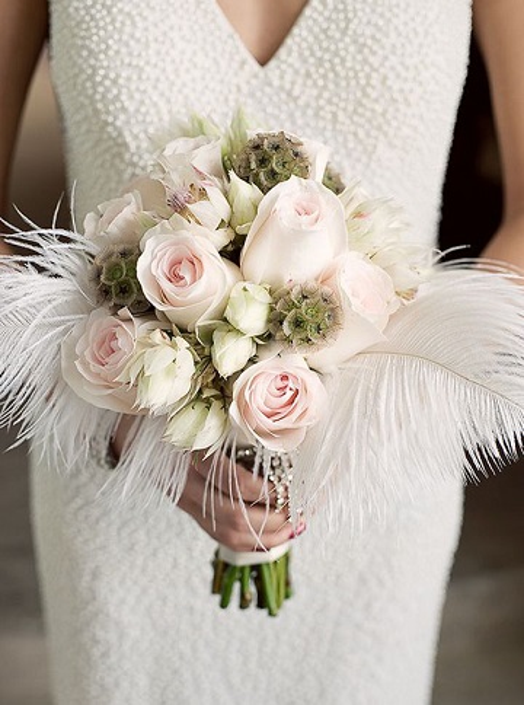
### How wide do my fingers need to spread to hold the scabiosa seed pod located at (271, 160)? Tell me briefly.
4.0cm, roughly.

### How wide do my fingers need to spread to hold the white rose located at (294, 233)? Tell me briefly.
6.2cm, roughly.

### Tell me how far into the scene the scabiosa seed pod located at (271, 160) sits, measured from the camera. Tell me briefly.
Roughly 84.3cm.

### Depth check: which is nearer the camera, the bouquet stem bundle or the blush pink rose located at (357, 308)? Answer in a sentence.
The blush pink rose is closer.

